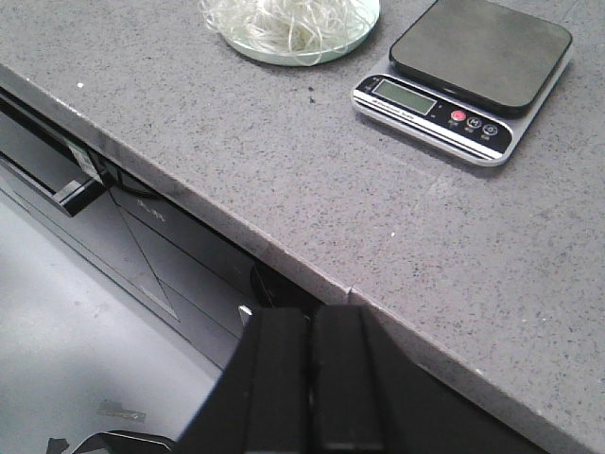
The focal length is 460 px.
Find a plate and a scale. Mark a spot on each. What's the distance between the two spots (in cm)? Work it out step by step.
Plate: pixel (242, 47), depth ≈ 46.9 cm
Scale: pixel (463, 84), depth ≈ 40.7 cm
Gap in the image plane ≈ 20.7 cm
Depth gap = 46.9 − 40.7 = 6.2 cm
Total distance = √(gap in the image plane² + depth gap²) = √(20.7² + 6.2²) = 21.6 cm
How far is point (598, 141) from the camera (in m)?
0.415
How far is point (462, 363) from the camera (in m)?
0.301
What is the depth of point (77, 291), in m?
1.303
